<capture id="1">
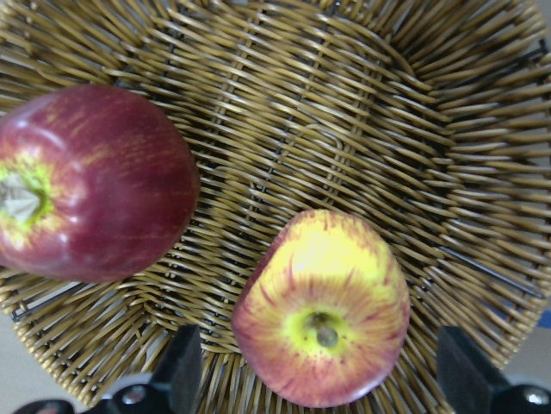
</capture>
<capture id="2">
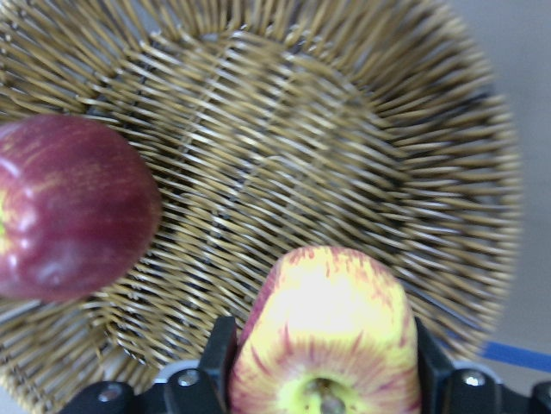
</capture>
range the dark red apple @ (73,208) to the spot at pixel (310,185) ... 112 millimeters
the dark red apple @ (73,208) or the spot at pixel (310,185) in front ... the dark red apple @ (73,208)
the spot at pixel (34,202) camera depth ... 131 millimeters
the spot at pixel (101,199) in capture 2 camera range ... 147 millimeters
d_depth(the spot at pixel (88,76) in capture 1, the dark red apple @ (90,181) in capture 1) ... 62 millimeters
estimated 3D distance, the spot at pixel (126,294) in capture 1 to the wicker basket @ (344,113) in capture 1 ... 153 millimeters
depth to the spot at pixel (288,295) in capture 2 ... 122 millimeters
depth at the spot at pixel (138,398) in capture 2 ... 102 millimeters
